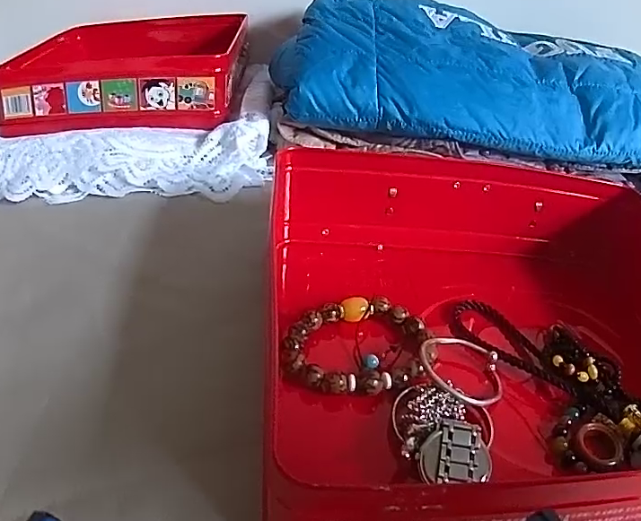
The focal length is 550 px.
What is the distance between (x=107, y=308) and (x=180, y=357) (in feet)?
0.20

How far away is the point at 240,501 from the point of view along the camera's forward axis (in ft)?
0.66

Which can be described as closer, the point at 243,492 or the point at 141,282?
the point at 243,492

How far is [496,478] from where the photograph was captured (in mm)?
220

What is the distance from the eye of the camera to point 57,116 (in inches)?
17.83

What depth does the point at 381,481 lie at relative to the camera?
0.21 metres

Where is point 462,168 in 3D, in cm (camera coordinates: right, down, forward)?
(8.9, -6.0, 33.7)

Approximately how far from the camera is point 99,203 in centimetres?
39.3

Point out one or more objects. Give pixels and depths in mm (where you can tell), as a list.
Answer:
- ring [598,446]
- folded blue jacket [506,82]: 423 mm
- silver bangle [460,369]
- brown bead bracelet [344,352]
- white lace cloth [93,168]
- red tin box [411,514]: 148 mm

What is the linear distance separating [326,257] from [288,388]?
0.11 meters

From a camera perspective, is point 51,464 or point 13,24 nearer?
point 51,464

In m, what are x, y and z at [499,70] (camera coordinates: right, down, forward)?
(0.148, -0.164, 0.429)

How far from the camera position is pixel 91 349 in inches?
10.43

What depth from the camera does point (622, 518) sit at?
6.42 inches

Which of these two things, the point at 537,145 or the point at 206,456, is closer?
the point at 206,456

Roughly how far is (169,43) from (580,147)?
1.614 ft

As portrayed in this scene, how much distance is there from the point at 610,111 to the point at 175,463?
429 millimetres

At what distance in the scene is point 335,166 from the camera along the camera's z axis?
329 millimetres
